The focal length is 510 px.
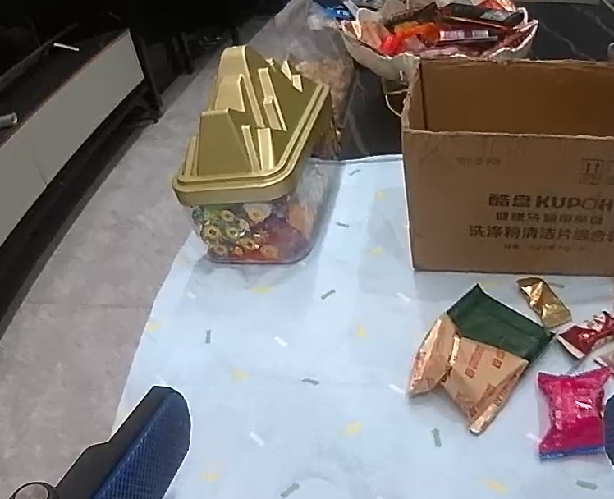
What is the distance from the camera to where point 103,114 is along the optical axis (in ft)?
5.121

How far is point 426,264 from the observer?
0.453m

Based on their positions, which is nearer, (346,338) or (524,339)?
(524,339)

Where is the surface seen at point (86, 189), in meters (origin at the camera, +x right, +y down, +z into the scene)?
(-0.754, -0.198, 1.591)

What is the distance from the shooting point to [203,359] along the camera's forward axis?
441 millimetres

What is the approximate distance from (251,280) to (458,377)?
0.240 metres

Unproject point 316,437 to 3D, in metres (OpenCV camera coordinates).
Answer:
(0.004, 0.141, 0.363)

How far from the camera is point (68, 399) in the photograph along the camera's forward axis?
985mm

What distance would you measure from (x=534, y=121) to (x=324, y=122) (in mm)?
228

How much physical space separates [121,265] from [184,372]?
92.2 cm

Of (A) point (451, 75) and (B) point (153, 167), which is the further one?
(B) point (153, 167)

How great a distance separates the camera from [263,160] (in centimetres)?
45.3

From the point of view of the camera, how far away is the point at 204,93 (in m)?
1.995

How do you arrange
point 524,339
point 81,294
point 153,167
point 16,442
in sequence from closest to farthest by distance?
point 524,339 < point 16,442 < point 81,294 < point 153,167

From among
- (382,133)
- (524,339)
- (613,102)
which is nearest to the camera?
(524,339)

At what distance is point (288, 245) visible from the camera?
0.502 m

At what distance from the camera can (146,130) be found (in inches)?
73.30

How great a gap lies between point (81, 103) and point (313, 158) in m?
1.228

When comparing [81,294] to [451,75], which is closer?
[451,75]

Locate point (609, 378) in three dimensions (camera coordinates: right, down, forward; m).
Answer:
(0.232, 0.103, 0.334)

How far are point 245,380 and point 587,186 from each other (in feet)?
1.050

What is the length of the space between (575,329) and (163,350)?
0.364 metres

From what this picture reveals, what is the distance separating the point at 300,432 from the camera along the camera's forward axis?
368 millimetres
